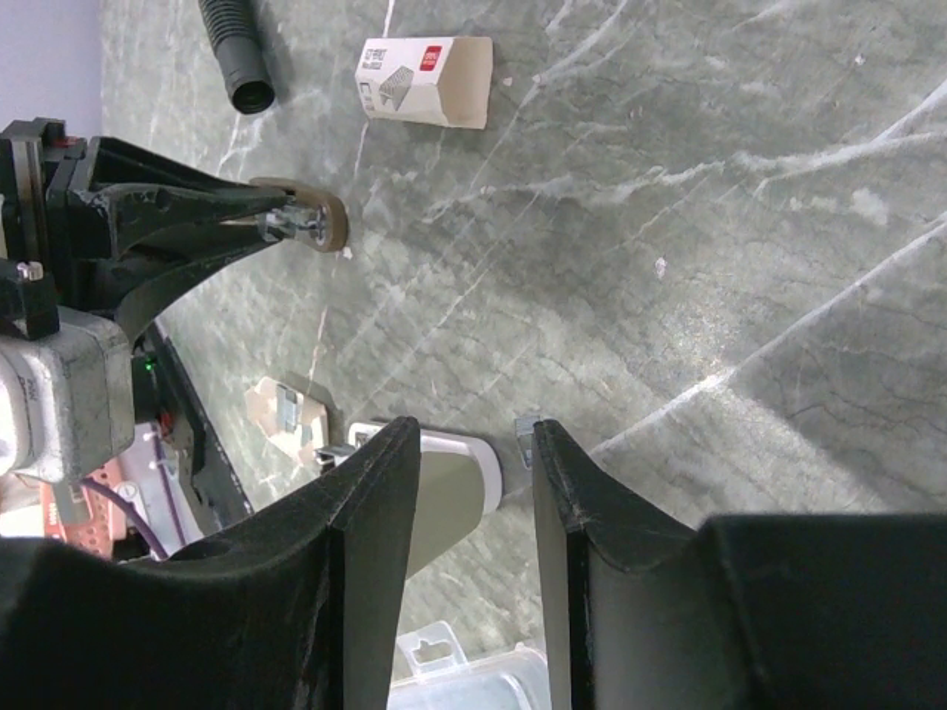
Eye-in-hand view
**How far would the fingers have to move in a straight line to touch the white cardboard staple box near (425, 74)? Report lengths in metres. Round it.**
About 0.13 m

